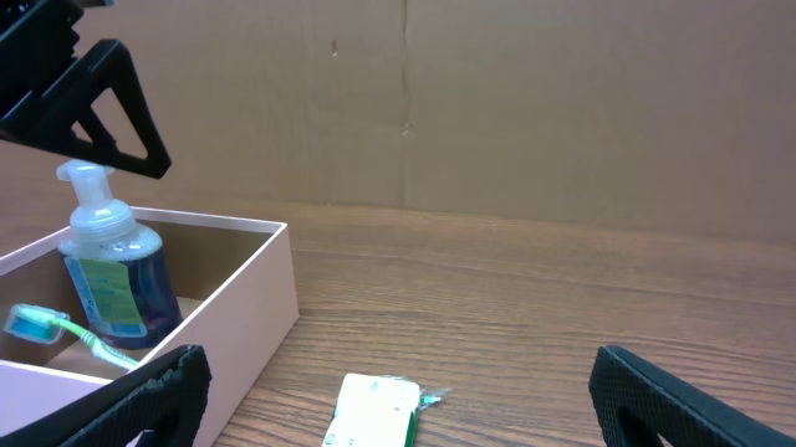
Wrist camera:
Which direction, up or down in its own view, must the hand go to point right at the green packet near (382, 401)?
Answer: Go down.
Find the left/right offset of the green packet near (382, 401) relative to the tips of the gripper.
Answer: Maybe 0.9 centimetres to the left.
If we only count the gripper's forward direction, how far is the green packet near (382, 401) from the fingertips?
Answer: 13.2 centimetres from the fingertips.
